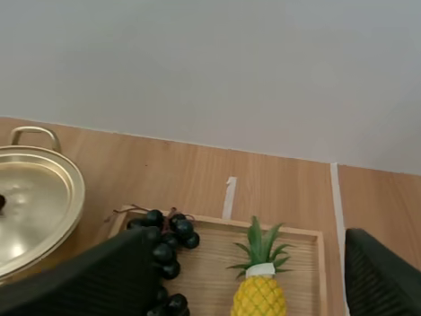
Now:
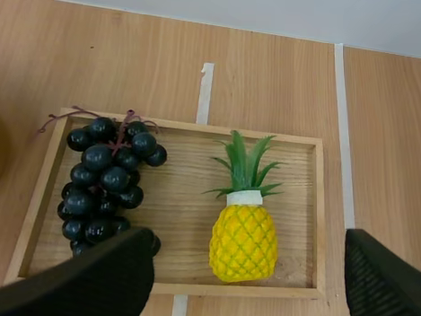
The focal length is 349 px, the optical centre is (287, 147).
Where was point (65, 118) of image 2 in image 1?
[124, 212]
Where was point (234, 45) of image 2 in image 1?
[252, 164]
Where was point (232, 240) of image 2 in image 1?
[250, 301]
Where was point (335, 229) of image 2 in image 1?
[337, 310]
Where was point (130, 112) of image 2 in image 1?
[173, 209]
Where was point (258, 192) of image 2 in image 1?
[271, 264]
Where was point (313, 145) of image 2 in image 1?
[315, 237]
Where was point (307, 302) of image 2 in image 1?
out of view
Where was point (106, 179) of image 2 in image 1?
[155, 252]
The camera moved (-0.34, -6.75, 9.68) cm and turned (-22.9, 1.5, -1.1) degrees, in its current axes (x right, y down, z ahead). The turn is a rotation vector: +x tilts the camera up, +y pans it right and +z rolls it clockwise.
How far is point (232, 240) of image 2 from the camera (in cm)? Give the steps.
Match in image 1: (250, 301)
Lens distortion: small
With the camera's turn undone = (250, 301) rotated by (22.9, -1.5, 1.1) degrees = (243, 152)
Parallax in y = 152 - 240 = -88 px
Pixels from centre = 152 - 147 = 5 px
Depth = (focal length · move down - pixels from centre · move ahead) / parallax = (349 · (-6.75) - 5 · 9.68) / (-88) = (-2355.75 - 48.4) / (-88) = -2404.15 / (-88) = 27.3 cm
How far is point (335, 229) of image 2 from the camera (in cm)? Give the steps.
Match in image 1: (337, 310)
Lens distortion: small
With the camera's turn undone = (337, 310) rotated by (22.9, -1.5, 1.1) degrees = (322, 160)
Parallax in y = 160 - 229 = -69 px
Pixels from centre = 160 - 147 = 13 px
Depth = (focal length · move down - pixels from centre · move ahead) / parallax = (349 · (-6.75) - 13 · 9.68) / (-69) = (-2355.75 - 125.84) / (-69) = -2481.59 / (-69) = 36.0 cm
